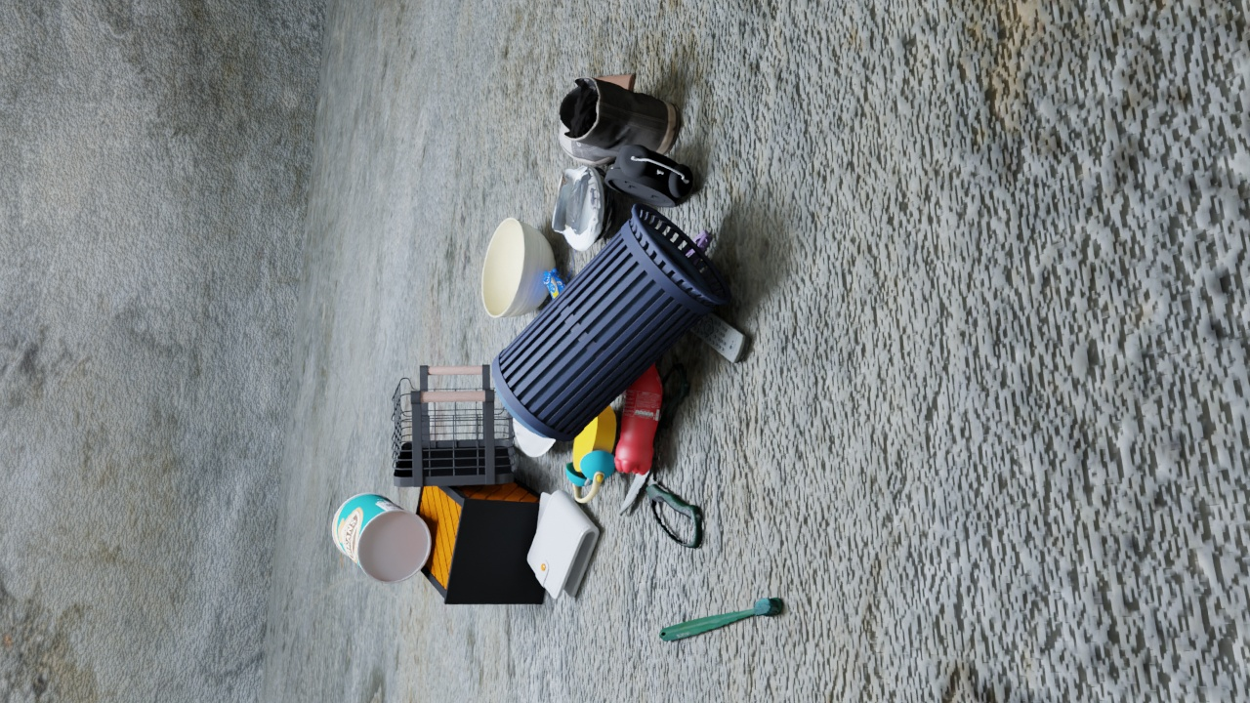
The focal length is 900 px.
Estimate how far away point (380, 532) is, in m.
1.204
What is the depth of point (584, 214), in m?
1.169
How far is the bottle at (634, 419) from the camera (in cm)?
100.9
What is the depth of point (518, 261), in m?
1.298
